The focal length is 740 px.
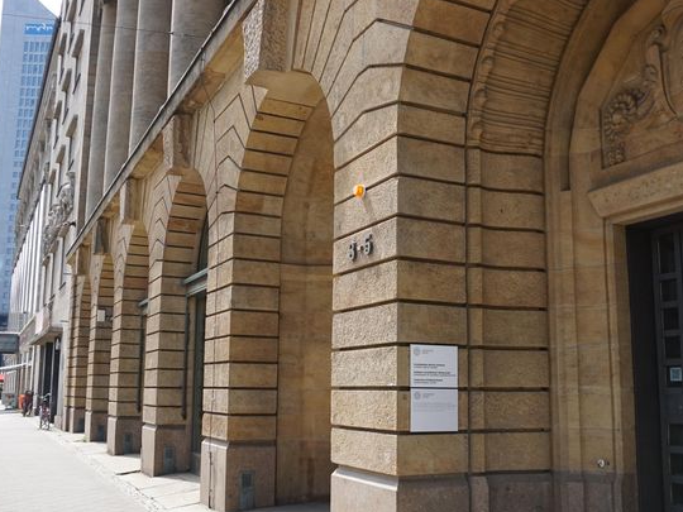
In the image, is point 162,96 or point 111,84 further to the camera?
point 111,84

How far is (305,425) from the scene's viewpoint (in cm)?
1131

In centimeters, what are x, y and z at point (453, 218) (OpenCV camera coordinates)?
(104, -35, 695)

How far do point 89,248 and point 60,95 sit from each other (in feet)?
72.4

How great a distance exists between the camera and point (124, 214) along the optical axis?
1802 cm

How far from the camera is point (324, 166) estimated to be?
11542 mm

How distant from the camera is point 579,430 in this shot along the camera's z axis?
6.97m

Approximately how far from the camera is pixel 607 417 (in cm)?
687

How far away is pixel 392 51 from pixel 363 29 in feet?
2.35

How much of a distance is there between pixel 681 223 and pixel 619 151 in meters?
0.86

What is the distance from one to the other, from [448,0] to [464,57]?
21.9 inches

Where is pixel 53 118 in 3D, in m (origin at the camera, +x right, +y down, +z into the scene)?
(-19.33, -9.26, 49.10)

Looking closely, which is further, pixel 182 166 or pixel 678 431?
pixel 182 166

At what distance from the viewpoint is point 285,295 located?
11375mm

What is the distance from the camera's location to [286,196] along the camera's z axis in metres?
11.3

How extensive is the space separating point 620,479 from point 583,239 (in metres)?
2.23

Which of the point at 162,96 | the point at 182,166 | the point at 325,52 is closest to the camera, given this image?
the point at 325,52

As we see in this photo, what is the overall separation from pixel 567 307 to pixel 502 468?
5.37ft

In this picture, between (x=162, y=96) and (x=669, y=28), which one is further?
(x=162, y=96)

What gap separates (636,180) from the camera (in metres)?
6.71

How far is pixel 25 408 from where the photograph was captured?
43324 mm

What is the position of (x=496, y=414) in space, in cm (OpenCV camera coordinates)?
(143, 147, 693)

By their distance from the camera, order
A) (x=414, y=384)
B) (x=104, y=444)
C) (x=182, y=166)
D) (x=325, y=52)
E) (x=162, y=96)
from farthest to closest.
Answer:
1. (x=104, y=444)
2. (x=162, y=96)
3. (x=182, y=166)
4. (x=325, y=52)
5. (x=414, y=384)
